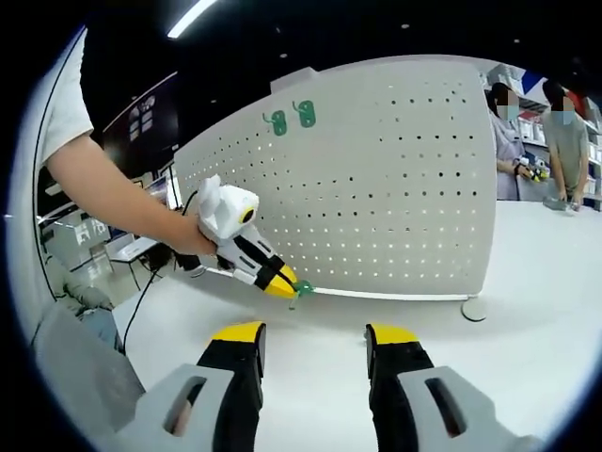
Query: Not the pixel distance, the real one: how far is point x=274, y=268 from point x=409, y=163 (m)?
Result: roughly 0.240 m
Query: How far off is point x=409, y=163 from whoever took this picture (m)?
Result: Roughly 0.234 m from the viewpoint.
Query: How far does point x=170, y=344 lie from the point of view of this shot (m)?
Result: Somewhere near 0.254 m.
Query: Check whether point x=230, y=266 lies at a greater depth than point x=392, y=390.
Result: Yes.
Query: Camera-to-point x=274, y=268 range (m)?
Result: Approximately 0.281 m.
